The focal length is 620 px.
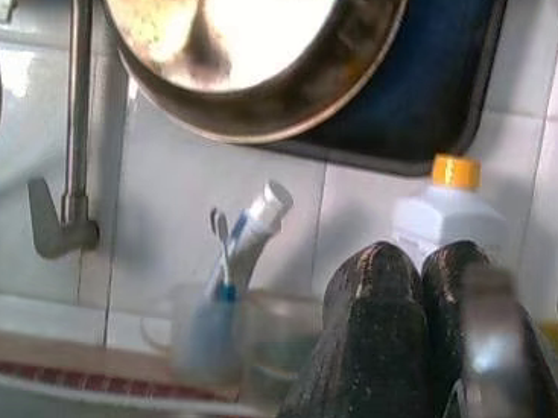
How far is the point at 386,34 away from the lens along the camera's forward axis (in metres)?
0.469

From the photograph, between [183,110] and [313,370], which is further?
[183,110]

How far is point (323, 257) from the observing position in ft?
1.872

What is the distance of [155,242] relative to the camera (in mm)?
593

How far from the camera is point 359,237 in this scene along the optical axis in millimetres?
563

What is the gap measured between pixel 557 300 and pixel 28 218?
50.1cm

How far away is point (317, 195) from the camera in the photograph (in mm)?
567

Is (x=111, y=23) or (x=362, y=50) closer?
(x=362, y=50)

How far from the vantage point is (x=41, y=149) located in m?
0.598

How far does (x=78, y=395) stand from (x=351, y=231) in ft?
0.881

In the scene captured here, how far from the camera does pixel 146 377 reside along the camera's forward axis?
546 millimetres

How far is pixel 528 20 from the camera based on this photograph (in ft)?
1.726

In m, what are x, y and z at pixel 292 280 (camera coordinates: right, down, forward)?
(0.013, 0.067, 0.576)

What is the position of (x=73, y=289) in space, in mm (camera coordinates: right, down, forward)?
(-192, 77, 609)

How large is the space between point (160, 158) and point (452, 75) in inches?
10.70

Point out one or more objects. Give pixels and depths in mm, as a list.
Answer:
- pan (271, 3): 468 mm

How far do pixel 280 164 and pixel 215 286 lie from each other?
0.418 ft

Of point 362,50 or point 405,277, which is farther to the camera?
point 362,50
